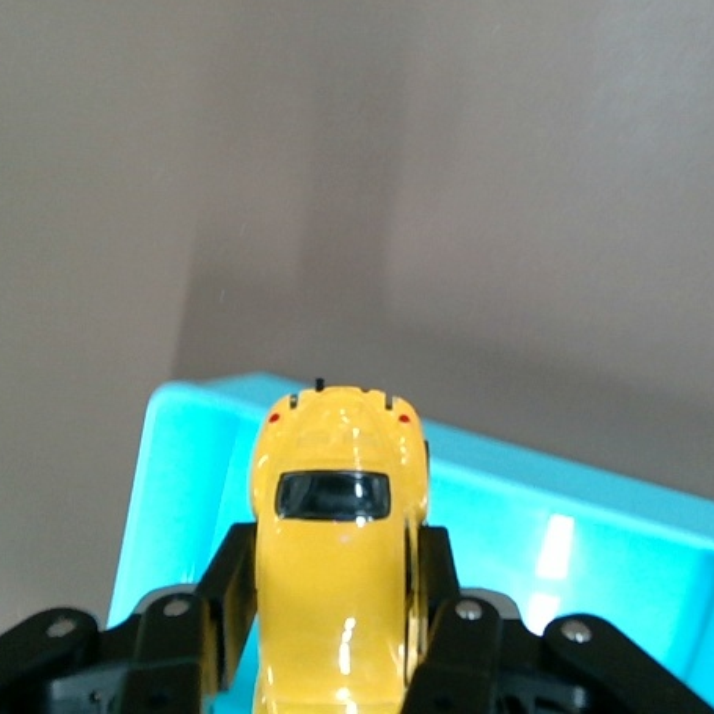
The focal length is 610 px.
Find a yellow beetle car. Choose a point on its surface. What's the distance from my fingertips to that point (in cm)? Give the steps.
Where the fingertips would meet: pixel (341, 561), depth ≈ 16.4 cm
Yellow beetle car: pixel (338, 493), depth ≈ 14.2 cm
Ahead = object depth - fingertip depth = 14.2 - 16.4 = -2.2 cm
Right of the fingertips ≈ 0.1 cm
Down from the fingertips ≈ -2.4 cm
Straight-line distance = sqrt(ahead^2 + right^2 + down^2) = sqrt((-2.2)^2 + 0.1^2 + (-2.4)^2) = 3.3 cm
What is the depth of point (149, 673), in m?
0.092
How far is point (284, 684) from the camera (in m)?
0.140
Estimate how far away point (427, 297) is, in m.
0.343
